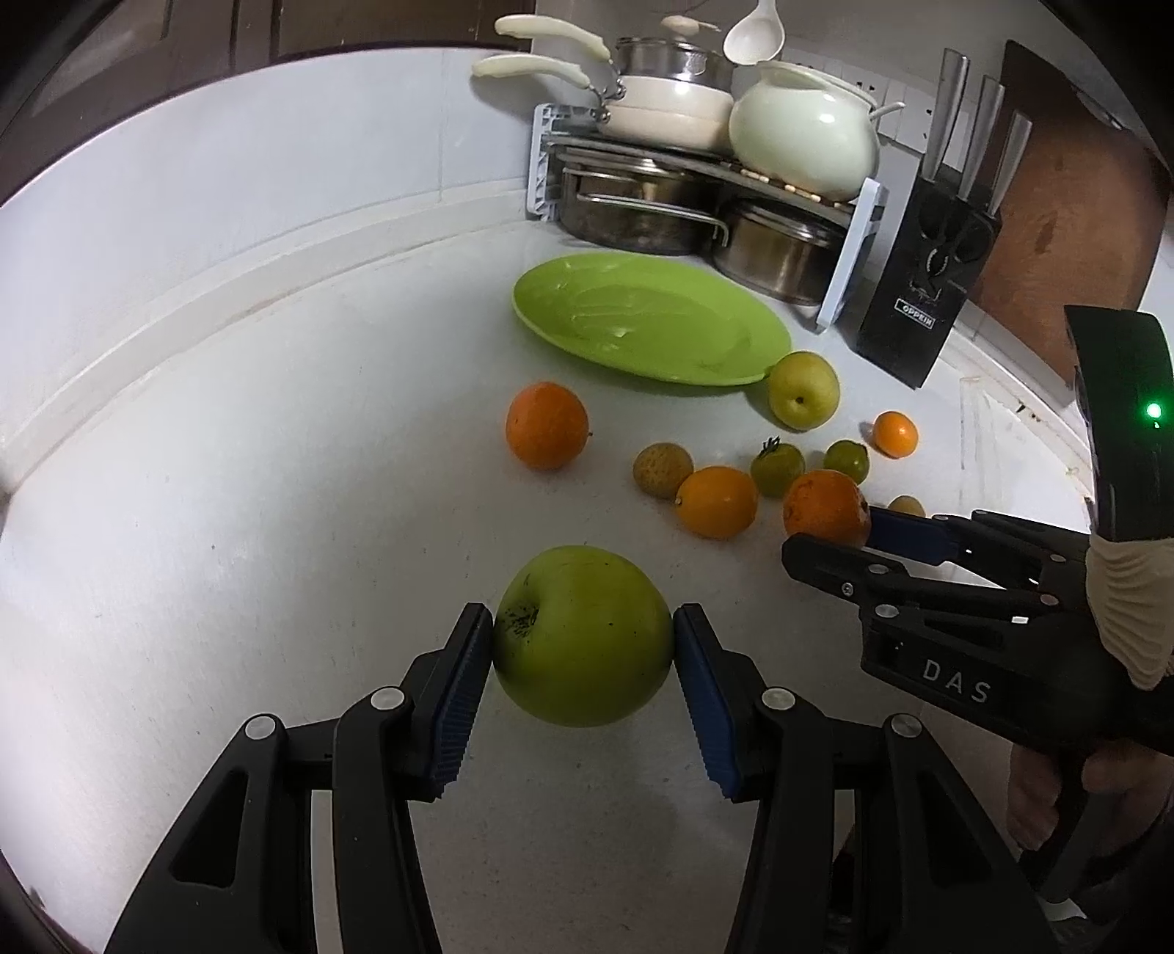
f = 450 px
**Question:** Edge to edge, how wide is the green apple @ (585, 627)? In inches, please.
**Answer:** 1.7in

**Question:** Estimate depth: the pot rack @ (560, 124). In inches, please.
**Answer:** 16.7in

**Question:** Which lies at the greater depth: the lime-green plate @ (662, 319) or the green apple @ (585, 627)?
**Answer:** The lime-green plate

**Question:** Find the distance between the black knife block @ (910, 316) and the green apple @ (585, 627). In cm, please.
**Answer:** 43.1cm

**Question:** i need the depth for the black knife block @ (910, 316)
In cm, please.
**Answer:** 31.8cm

